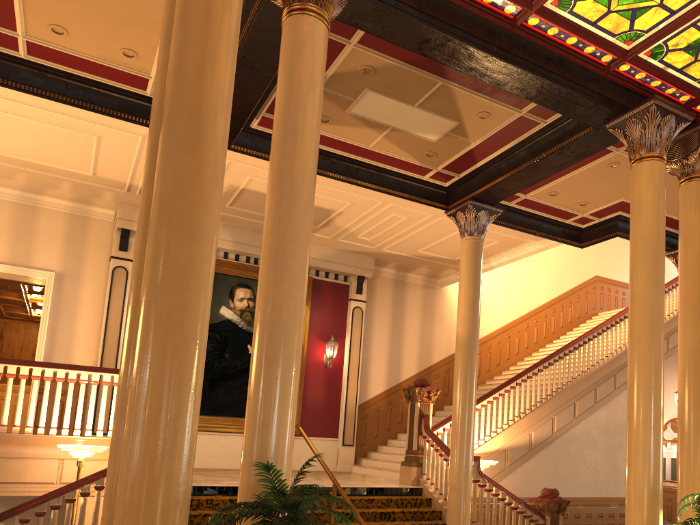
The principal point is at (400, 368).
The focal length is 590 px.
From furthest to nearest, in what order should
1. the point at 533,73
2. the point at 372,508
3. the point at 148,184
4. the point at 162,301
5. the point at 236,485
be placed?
the point at 372,508 → the point at 236,485 → the point at 533,73 → the point at 148,184 → the point at 162,301

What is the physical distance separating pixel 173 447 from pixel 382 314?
445 inches

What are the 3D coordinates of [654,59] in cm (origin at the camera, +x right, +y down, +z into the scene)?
(255, -312, 599)

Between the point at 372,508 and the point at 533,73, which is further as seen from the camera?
the point at 372,508

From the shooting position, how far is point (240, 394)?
12.0m

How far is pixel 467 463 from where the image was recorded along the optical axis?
8.67 meters

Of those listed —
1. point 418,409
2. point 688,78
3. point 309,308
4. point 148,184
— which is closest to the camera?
point 148,184

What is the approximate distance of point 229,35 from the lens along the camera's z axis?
10.7 feet

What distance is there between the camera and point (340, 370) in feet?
43.2

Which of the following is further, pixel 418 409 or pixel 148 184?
pixel 418 409

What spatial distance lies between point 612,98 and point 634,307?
227 centimetres

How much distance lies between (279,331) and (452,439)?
5145mm

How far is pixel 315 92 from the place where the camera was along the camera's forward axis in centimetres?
439

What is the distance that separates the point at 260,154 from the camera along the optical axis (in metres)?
7.94

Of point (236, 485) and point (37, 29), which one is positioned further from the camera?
point (236, 485)

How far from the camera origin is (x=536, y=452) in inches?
439

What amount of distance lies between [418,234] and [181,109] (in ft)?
29.1

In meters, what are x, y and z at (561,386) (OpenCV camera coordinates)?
(3.43, 0.38, 12.36)

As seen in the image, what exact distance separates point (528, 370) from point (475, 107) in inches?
213

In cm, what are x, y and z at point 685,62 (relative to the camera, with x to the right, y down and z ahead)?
(288, -310, 602)

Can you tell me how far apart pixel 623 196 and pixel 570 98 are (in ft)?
11.4

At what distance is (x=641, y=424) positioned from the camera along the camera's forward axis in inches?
236

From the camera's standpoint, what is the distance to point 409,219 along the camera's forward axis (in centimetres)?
1100
